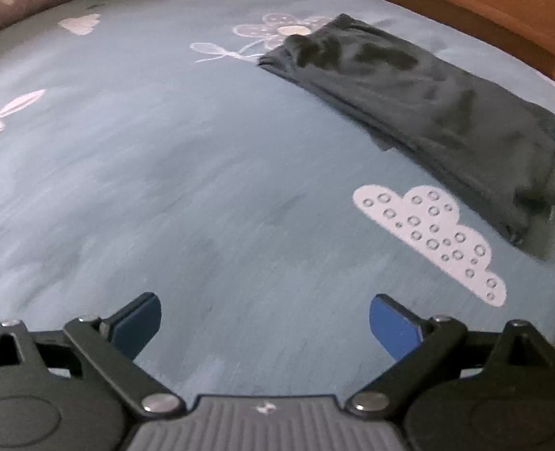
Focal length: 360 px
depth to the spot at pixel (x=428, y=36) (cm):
47.6
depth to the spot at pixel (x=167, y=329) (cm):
18.6
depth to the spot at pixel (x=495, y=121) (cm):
29.3
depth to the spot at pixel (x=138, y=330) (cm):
11.7
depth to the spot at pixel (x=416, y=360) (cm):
7.6
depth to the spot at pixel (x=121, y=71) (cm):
36.1
